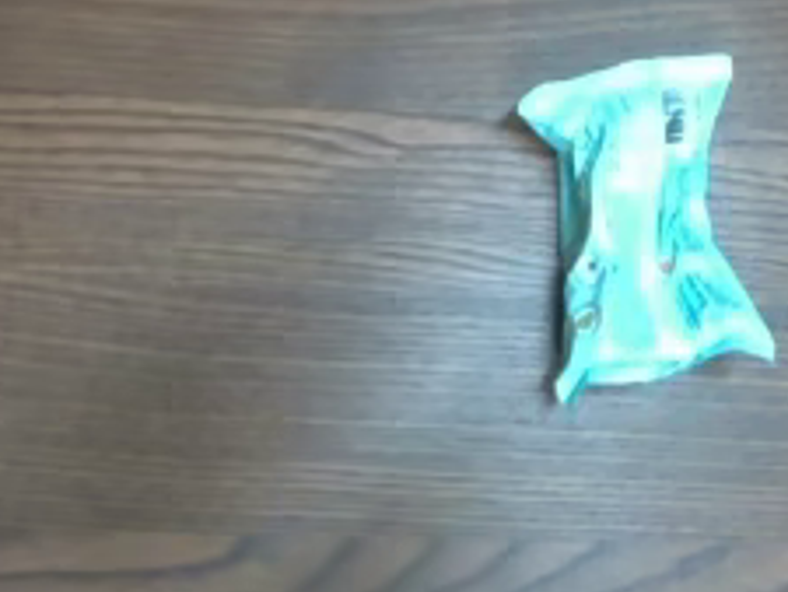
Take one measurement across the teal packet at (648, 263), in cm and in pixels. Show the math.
Physical size ≈ 12.0 cm
Opposite edges: (619, 67), (665, 375)
Size in the image = √((665 − 619)² + (375 − 67)²) = 311 px
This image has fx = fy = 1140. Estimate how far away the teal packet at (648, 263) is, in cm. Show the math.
Depth = focal length × physical size / size in the image = 1140 × 12.0 / 311 = 44.0 cm
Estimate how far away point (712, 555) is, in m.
0.43
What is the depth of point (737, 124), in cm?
46.7
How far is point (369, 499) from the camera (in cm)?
42.3
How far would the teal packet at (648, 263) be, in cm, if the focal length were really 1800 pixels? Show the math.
Depth = focal length × physical size / size in the image = 1800 × 12.0 / 311 = 69.5 cm
